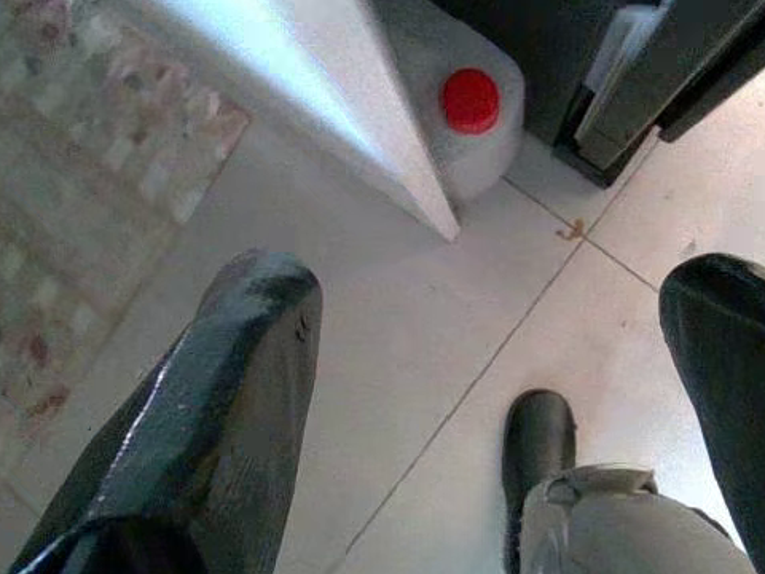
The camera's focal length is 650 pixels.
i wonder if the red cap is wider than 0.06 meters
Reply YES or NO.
NO
